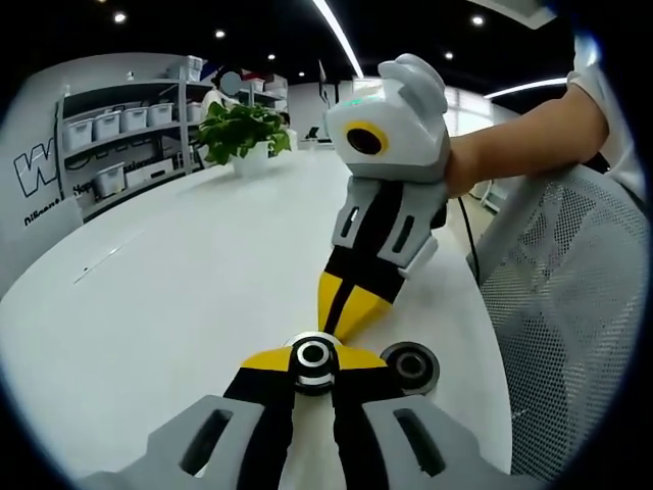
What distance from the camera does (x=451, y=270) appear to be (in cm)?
22.5

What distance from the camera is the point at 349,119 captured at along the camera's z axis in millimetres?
109

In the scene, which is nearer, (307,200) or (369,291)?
(369,291)

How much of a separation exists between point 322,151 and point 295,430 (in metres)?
1.768

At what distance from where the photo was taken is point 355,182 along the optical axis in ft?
0.565

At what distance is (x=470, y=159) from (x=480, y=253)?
14.0 centimetres

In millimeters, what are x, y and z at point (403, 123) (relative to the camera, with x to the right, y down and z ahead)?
(46, -69, 98)

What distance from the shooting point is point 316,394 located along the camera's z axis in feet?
0.374

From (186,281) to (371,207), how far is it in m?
0.210

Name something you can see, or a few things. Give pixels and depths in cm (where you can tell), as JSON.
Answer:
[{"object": "wheel", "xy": [313, 363], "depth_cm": 11.8}, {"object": "mesh chair", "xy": [571, 327]}]

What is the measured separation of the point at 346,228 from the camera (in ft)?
0.542

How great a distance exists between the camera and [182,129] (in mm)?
1742

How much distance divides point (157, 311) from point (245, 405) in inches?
7.05

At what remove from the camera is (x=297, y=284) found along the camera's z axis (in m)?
0.210

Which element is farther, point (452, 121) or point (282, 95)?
point (452, 121)

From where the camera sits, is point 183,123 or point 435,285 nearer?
point 435,285

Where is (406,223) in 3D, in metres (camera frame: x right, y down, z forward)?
(0.056, -0.017, 0.133)

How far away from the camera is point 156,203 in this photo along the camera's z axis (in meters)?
0.543
